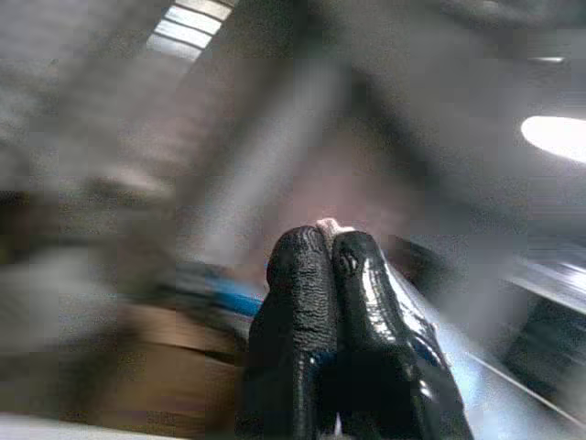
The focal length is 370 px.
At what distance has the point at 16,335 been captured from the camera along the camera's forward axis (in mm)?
898

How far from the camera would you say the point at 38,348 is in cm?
92.6

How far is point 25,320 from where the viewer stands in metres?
0.921

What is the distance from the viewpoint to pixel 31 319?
91.6 cm

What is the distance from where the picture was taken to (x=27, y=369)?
0.914 m

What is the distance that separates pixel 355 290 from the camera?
0.066 m

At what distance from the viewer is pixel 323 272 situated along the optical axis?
2.86 inches

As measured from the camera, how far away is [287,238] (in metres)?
0.088

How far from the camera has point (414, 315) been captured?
6.7 cm

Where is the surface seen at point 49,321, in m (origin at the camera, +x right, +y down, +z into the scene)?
(-0.614, 0.251, 0.928)
